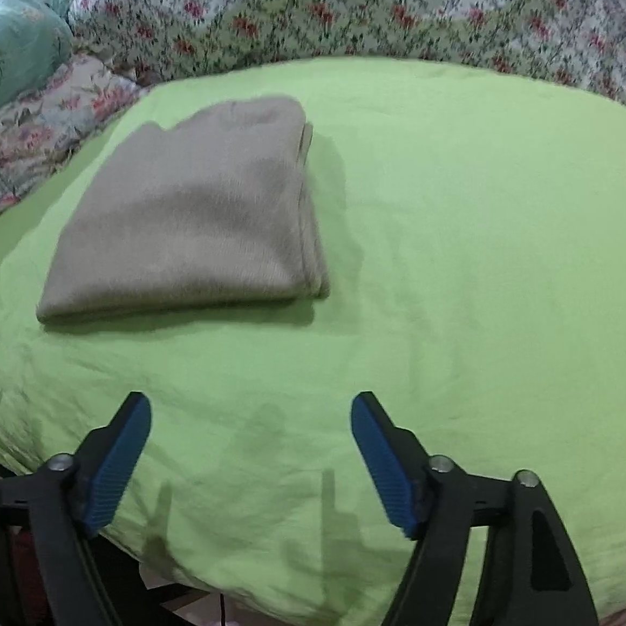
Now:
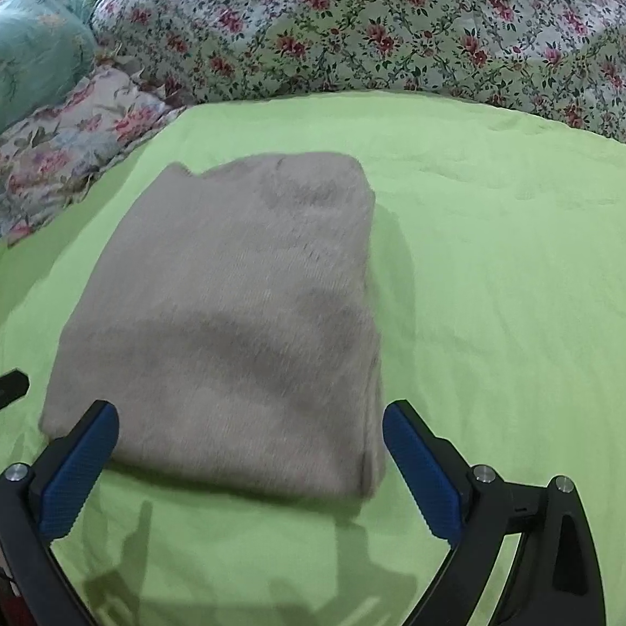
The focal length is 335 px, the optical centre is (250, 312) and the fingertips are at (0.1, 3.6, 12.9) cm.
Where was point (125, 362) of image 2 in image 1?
[115, 232]
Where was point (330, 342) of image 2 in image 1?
[271, 187]
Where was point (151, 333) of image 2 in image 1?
[136, 209]
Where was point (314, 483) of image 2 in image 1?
[266, 279]
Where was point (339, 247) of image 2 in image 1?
[276, 141]
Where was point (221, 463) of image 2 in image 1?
[192, 277]
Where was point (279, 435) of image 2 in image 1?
[237, 252]
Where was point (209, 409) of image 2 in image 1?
[183, 247]
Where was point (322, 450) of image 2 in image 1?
[271, 257]
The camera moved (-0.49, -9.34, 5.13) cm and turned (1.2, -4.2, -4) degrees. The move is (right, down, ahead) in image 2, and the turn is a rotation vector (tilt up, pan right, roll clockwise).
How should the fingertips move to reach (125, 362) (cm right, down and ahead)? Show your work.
Match in image 1: (115, 232)
Lens distortion: too large to triangulate
Depth ≈ 19.6 cm
Right of the camera ≈ -7.7 cm
Down from the camera ≈ 3.2 cm
From the fingertips = (right, down, depth) - fingertips = (-7.7, 3.2, 19.6) - (0.1, 3.6, 12.9) = (-7.8, -0.4, 6.7) cm
Between the fingers? no
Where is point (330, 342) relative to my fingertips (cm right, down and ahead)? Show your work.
Match in image 1: (271, 187)
Lens distortion: small
Without the rotation = (271, 187) rotated by (-1.2, 4.2, 4) degrees = (304, 197)
Disparity in y = 197 - 342 = -145 px
Pixels from centre = 197 - 312 = -115 px
Depth = (focal length · move down - pixels from centre · move ahead) / disparity = (335 · (-9.34) - (-115) · 5.13) / (-145) = (-3128.9 - (-589.95)) / (-145) = -2538.95 / (-145) = 17.5 cm
Right of the camera = (x - centre x) · depth / focal length = (330 - 250) · 17.5 / 335 = 4.2 cm
Down from the camera = (y - centre y) · depth / focal length = (342 - 312) · 17.5 / 335 = 1.6 cm
From the fingertips = (right, down, depth) - fingertips = (4.2, 1.6, 17.5) - (0.1, 3.6, 12.9) = (4.1, -2.0, 4.6) cm
Between the fingers? no
